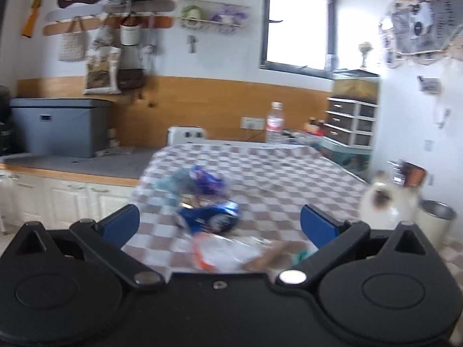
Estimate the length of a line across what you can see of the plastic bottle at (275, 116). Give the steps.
Physical size ≈ 17.3 cm
Edge pixels: (273, 143), (277, 102)
Size in pixels = sqrt((277 - 273)^2 + (143 - 102)^2) = 41 px
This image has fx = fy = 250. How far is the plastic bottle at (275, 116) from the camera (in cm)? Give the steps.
Distance = focal length * physical size / size in pixels = 250 * 17.3 / 41 = 105.5 cm
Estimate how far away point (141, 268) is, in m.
0.060
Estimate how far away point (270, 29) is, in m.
1.787
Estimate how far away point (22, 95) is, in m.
1.624
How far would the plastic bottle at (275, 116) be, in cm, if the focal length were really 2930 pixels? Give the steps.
Distance = focal length * physical size / size in pixels = 2930 * 17.3 / 41 = 1236.3 cm
